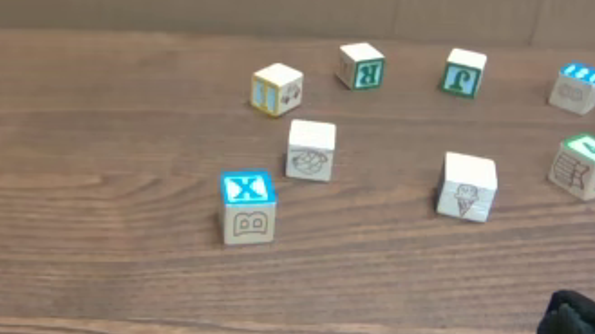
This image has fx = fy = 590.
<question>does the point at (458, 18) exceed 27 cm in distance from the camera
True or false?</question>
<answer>true</answer>
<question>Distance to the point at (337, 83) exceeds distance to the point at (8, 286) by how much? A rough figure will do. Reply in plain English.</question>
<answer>About 23 cm.</answer>
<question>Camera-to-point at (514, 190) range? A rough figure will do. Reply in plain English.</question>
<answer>Depth: 42 cm.</answer>
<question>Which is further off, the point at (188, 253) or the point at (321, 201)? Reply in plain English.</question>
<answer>The point at (321, 201) is more distant.</answer>
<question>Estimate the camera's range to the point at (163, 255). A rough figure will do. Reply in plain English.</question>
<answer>Around 34 cm.</answer>
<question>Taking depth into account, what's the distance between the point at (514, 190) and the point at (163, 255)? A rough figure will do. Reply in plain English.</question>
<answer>Best guess: 24 cm.</answer>
